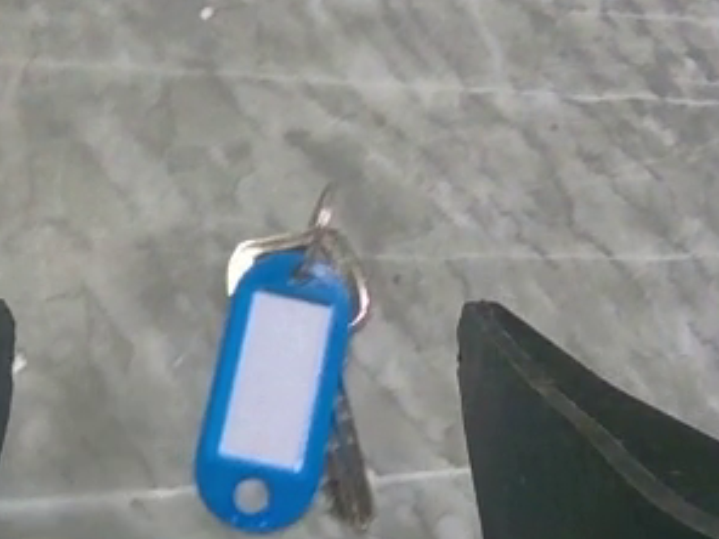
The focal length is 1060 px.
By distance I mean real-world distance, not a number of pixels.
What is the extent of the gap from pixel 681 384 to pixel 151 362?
10.4 centimetres

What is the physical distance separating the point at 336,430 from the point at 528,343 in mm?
69

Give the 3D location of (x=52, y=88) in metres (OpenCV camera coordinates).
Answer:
(-0.057, -0.033, 0.190)

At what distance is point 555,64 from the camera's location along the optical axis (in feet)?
0.73

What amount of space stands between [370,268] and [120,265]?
47 mm

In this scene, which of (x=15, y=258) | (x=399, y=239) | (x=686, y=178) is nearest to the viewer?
(x=15, y=258)

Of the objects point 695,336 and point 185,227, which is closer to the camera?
point 185,227

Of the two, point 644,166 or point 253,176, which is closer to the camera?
point 253,176

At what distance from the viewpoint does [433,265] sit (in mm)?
204

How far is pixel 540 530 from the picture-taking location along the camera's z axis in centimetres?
10.9

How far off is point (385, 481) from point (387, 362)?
0.02 metres

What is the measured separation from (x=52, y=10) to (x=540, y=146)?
3.95 inches

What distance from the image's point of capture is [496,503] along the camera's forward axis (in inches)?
5.06

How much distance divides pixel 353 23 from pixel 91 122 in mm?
57

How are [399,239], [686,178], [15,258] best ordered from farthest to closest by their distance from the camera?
1. [686,178]
2. [399,239]
3. [15,258]

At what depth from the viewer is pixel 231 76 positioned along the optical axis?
0.20 metres

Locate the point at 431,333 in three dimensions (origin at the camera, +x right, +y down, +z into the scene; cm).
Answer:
(1.3, 1.2, 20.1)

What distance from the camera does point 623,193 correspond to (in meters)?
0.22

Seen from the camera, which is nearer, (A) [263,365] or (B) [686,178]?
(A) [263,365]

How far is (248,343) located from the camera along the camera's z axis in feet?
0.61

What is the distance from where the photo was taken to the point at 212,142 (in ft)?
0.65

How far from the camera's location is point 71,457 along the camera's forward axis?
0.18m

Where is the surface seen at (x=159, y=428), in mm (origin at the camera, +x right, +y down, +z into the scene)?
(-35, 27, 182)
